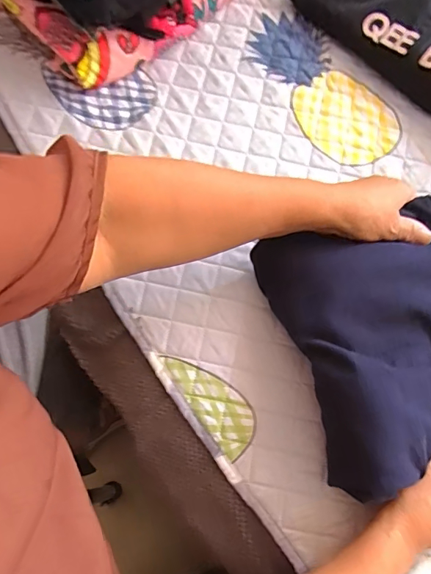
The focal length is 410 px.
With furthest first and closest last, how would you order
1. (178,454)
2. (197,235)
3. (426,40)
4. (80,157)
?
(426,40) → (178,454) → (197,235) → (80,157)

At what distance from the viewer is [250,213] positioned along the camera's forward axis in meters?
0.37

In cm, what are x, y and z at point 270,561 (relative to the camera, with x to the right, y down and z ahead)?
(5.6, 27.4, 35.5)

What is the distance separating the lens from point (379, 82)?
58.4 cm

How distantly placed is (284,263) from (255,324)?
0.07m

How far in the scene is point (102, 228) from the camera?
0.34 meters

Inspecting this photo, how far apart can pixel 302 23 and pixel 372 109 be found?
0.537ft

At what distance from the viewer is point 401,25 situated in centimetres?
56.4

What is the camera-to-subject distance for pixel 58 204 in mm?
291

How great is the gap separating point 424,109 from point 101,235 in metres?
0.45

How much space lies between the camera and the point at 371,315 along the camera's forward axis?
378mm

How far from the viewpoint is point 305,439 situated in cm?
39.6

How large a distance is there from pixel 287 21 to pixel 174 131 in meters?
0.23

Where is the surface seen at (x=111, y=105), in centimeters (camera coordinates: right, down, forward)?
(-12.2, -20.9, 59.1)

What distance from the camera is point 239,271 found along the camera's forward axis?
1.580 ft

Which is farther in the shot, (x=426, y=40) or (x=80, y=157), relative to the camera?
(x=426, y=40)

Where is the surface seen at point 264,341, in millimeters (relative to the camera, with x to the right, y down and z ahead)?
(57, 67, 442)

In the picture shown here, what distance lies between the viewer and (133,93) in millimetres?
602

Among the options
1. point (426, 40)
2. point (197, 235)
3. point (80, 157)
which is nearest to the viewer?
point (80, 157)

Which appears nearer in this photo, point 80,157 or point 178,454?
point 80,157

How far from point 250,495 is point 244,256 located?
0.858 ft

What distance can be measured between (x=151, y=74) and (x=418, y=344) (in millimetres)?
482
